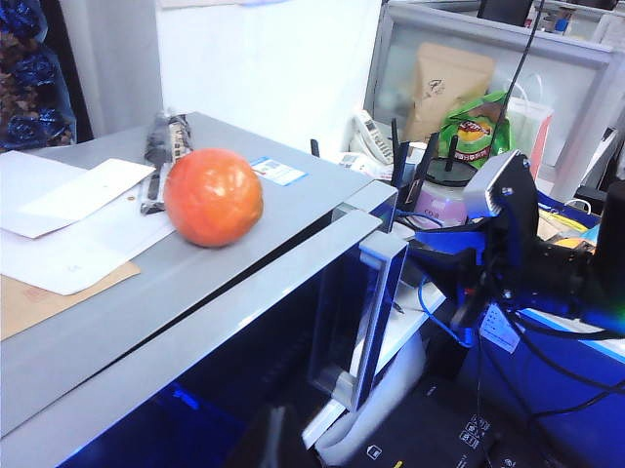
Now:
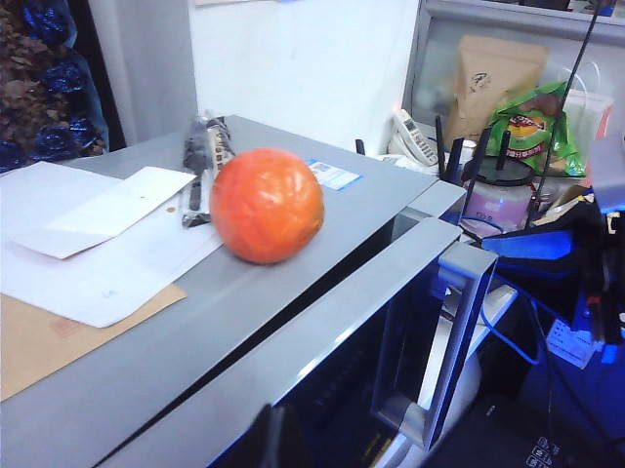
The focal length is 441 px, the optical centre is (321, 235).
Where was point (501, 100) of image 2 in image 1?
[453, 106]
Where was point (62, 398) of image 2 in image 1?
[33, 349]
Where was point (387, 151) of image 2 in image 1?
[348, 149]
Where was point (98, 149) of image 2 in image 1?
[65, 139]
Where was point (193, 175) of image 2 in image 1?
[153, 168]
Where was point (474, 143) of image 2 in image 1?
[425, 145]
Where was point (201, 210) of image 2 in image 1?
[158, 199]
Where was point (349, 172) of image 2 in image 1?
[296, 169]
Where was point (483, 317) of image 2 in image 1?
[422, 304]
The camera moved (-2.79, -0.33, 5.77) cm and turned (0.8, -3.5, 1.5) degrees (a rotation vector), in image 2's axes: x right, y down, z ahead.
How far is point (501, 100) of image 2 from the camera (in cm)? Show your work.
Match in image 1: (453, 106)
Lens distortion: small
Without the rotation = (453, 106) rotated by (-0.8, 3.5, -1.5) degrees = (479, 106)
Parallax in x = 479 - 501 = -22 px
Pixels from centre = 479 - 321 = 158 px
Depth = (focal length * move right - pixels from centre * move ahead) / parallax = (441 * (-2.79) - 158 * 5.77) / (-22) = (-1230.39 - 911.66) / (-22) = -2142.05 / (-22) = 97.4 cm
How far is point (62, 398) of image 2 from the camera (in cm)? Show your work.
Match in image 1: (33, 349)
Lens distortion: small
Without the rotation = (33, 349) rotated by (-0.8, 3.5, -1.5) degrees = (72, 358)
Parallax in y = 358 - 398 = -40 px
Pixels from centre = 358 - 235 = 123 px
Depth = (focal length * move down - pixels from centre * move ahead) / parallax = (441 * (-0.33) - 123 * 5.77) / (-40) = (-145.53 - 709.71) / (-40) = -855.24 / (-40) = 21.4 cm
